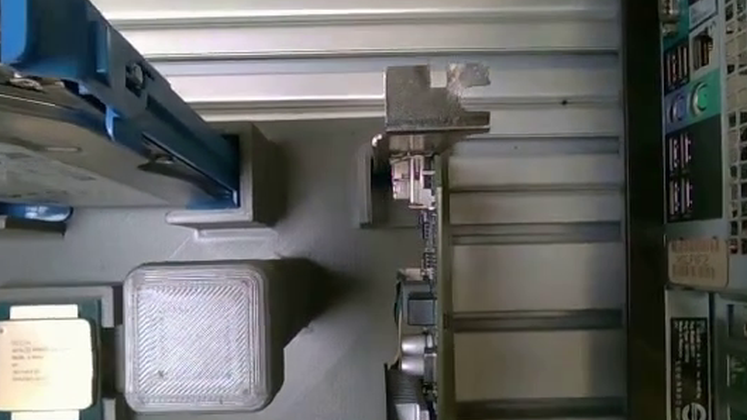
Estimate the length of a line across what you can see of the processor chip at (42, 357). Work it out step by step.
True size ≈ 3.9 cm
Opposite edges: (42, 319), (42, 413)
Apparent size = 413 - 319 = 94 px
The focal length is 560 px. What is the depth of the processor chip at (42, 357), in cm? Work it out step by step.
Distance from the camera = focal length * true size / apparent size = 560 * 3.9 / 94 = 23.2 cm
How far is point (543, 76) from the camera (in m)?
0.25
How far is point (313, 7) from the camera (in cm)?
25.0
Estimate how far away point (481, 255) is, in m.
0.25
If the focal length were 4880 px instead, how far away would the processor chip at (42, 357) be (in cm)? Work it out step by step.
Distance from the camera = focal length * true size / apparent size = 4880 * 3.9 / 94 = 202.5 cm
